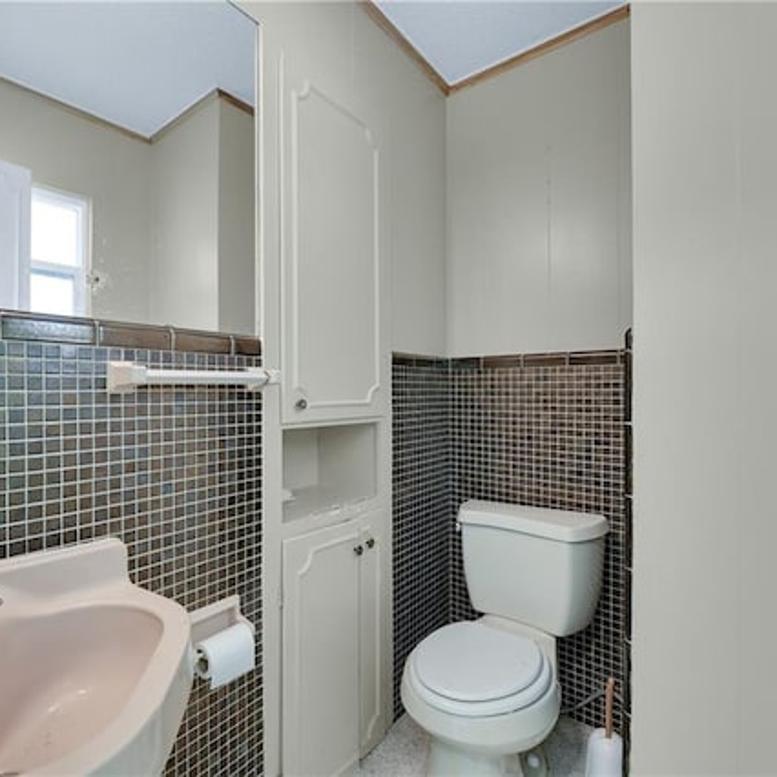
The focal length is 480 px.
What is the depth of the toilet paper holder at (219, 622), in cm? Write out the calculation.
Opposite edges: (190, 629), (241, 609)
Actual span ≈ 13.9 cm
Span in pixels = sqrt((241 - 190)^2 + (629 - 609)^2) = 55 px
Distance from the camera = focal length * actual span / span in pixels = 480 * 13.9 / 55 = 121.3 cm
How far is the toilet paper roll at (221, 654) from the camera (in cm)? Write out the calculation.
Opposite edges: (196, 671), (255, 640)
Actual span ≈ 14.2 cm
Span in pixels = sqrt((255 - 196)^2 + (671 - 640)^2) = 67 px
Distance from the camera = focal length * actual span / span in pixels = 480 * 14.2 / 67 = 101.7 cm
